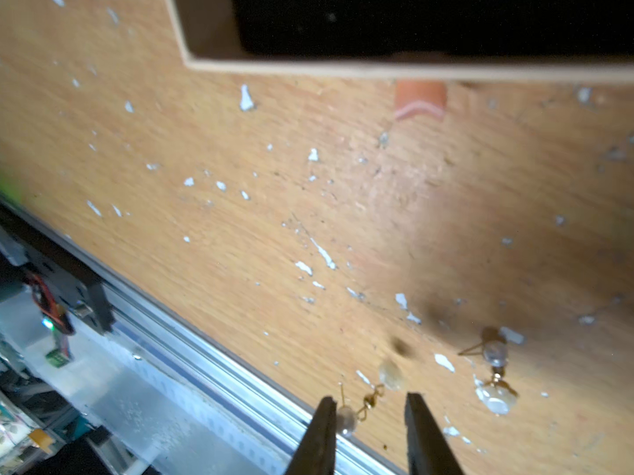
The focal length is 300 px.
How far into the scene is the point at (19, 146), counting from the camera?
roughly 21.4 centimeters
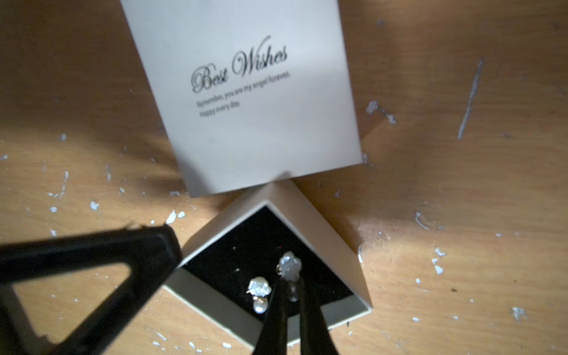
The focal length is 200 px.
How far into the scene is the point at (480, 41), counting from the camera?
roughly 8.3 centimeters
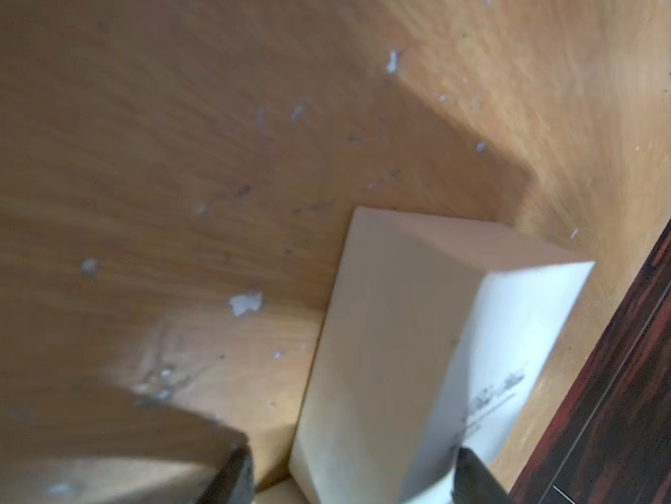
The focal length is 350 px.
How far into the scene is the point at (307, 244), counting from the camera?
roughly 8.0 centimeters
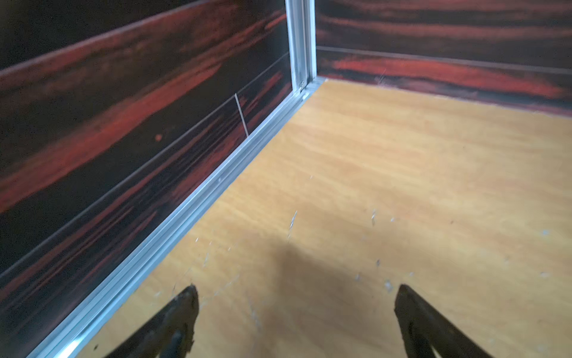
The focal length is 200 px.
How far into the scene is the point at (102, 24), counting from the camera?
roughly 16.7 centimeters
